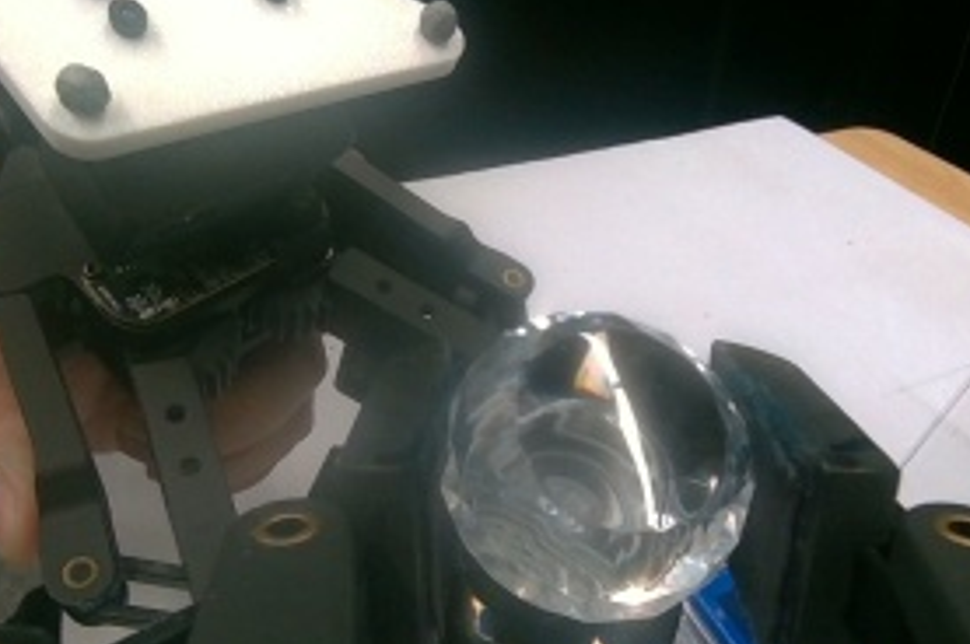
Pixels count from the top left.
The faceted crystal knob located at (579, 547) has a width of 3 cm.
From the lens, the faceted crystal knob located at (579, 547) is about 8 cm away.
